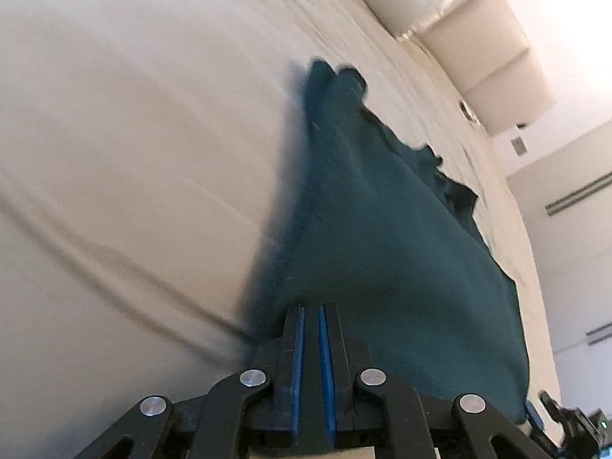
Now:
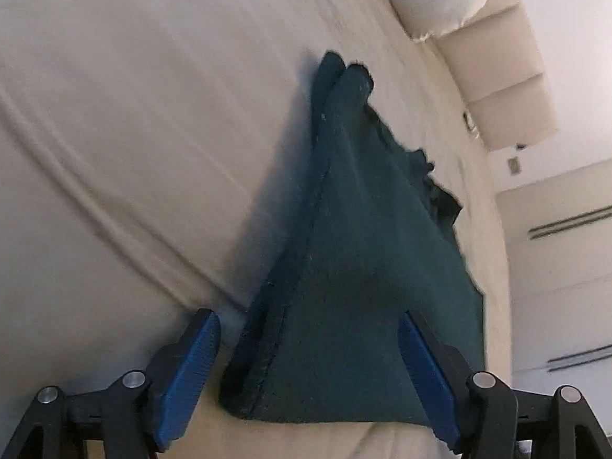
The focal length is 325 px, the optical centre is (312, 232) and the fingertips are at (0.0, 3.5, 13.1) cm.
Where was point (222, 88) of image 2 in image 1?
[207, 114]
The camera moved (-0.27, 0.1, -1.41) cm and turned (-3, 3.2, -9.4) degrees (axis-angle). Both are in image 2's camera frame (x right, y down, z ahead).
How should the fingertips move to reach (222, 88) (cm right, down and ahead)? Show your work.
Match in image 1: (207, 114)
Lens distortion: too large to triangulate
Depth by eye ≈ 16.7 cm
Right of the camera ≈ -5.1 cm
Down from the camera ≈ -8.2 cm
From the fingertips = (right, down, depth) - fingertips = (-5.1, -8.2, 16.7) - (0.0, 3.5, 13.1) = (-5.1, -11.7, 3.6) cm
Would closing now pinch that exact spot? no
